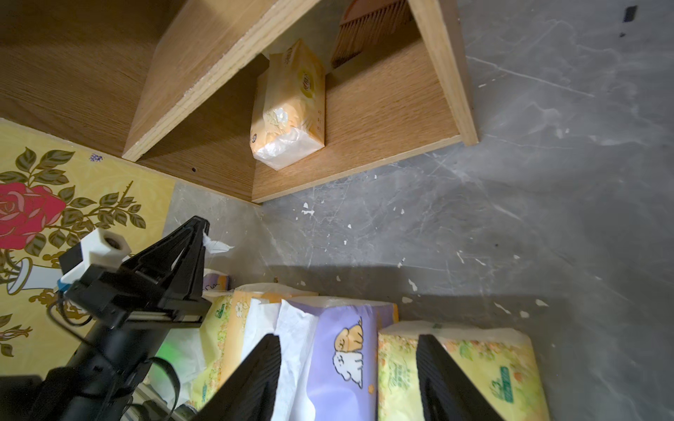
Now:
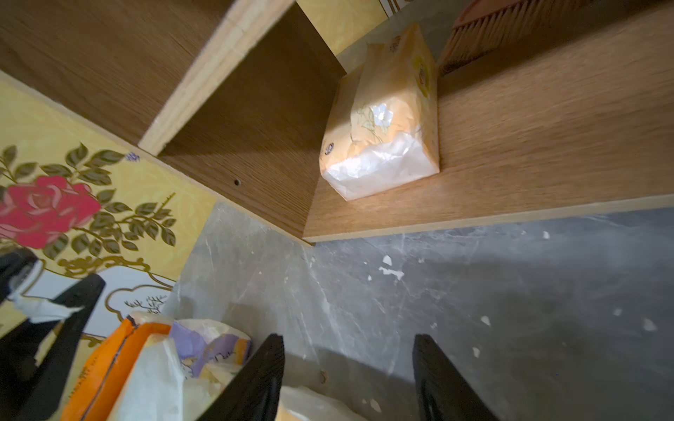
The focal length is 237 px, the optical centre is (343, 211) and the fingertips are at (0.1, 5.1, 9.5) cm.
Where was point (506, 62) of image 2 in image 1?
[360, 67]
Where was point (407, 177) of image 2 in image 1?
[307, 151]
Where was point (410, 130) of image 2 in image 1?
[297, 125]
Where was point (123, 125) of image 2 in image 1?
[108, 145]
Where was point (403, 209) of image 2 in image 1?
[308, 172]
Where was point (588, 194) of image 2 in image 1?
[382, 154]
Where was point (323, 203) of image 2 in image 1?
[262, 174]
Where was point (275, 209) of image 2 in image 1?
[227, 184]
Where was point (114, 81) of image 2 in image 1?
[95, 117]
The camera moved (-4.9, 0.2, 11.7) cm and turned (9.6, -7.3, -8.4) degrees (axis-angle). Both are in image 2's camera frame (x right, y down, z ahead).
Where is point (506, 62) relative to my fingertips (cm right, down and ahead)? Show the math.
Same point in image 1: (360, 67)
Lens distortion: small
Without the rotation = (360, 67) rotated by (-9.6, 7.3, 8.4) degrees = (405, 120)
Disparity in x = 405 - 506 = -101 px
Pixels from centre = 405 - 343 = 62 px
Depth = (focal length · move right - pixels from centre · move ahead) / disparity = (237 · (-4.9) - 62 · 11.7) / (-101) = (-1161.3 - 725.4) / (-101) = -1886.7 / (-101) = 18.7 cm
Right of the camera ≈ 12.8 cm
Down from the camera ≈ -11.1 cm
From the fingertips = (right, down, depth) - fingertips = (12.8, -11.1, 18.7) - (0.1, 5.1, 9.5) = (12.7, -16.2, 9.2) cm
Would closing now pinch that exact spot? no
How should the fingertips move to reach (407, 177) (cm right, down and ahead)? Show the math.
Same point in image 1: (307, 151)
Lens distortion: small
Without the rotation = (307, 151) rotated by (-9.6, 7.3, 8.4) degrees = (344, 190)
Disparity in x = 344 - 407 = -63 px
Pixels from centre = 344 - 343 = 1 px
Depth = (focal length · move right - pixels from centre · move ahead) / disparity = (237 · (-4.9) - 1 · 11.7) / (-63) = (-1161.3 - 11.7) / (-63) = -1173 / (-63) = 18.6 cm
Right of the camera ≈ 5.0 cm
Down from the camera ≈ -2.5 cm
From the fingertips = (right, down, depth) - fingertips = (5.0, -2.5, 18.6) - (0.1, 5.1, 9.5) = (4.9, -7.6, 9.1) cm
Would closing now pinch that exact spot? no
